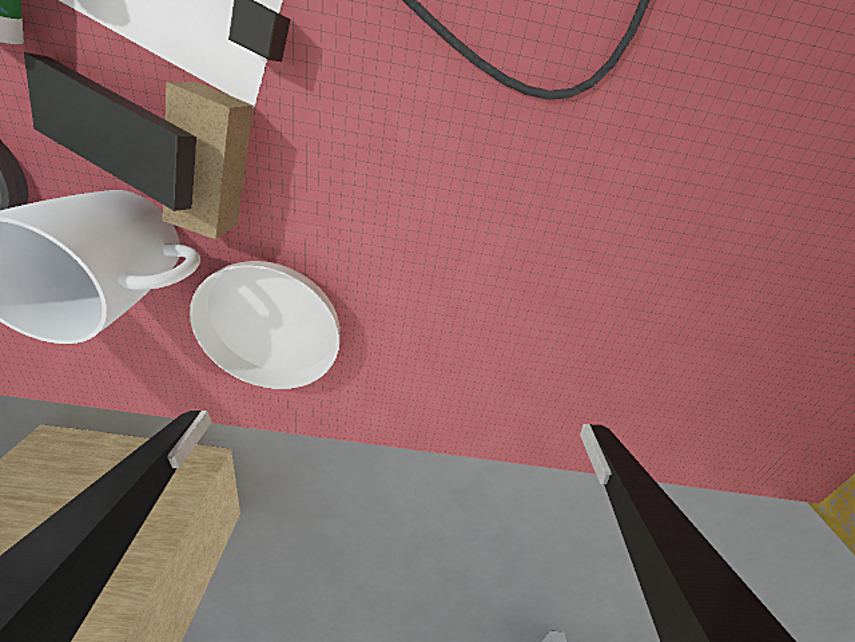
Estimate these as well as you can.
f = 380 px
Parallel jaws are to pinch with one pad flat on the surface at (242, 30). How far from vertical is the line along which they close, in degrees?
0 deg
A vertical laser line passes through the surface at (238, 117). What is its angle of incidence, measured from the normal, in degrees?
90 deg
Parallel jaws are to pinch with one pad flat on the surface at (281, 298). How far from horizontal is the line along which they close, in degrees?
90 deg
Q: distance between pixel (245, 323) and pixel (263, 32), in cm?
25 cm
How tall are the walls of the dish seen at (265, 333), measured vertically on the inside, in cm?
2 cm
